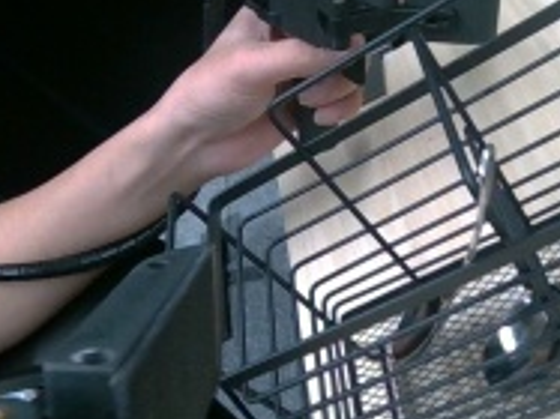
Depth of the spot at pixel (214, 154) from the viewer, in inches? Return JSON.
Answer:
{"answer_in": 15}
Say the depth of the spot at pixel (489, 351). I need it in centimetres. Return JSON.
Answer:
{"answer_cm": 25}
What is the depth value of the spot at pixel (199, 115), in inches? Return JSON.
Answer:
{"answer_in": 14}
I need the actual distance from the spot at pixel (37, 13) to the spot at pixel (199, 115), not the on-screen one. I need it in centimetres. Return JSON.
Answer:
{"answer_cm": 94}
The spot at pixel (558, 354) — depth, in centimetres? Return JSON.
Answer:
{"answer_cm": 23}
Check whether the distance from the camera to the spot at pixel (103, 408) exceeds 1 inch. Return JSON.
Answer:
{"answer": true}
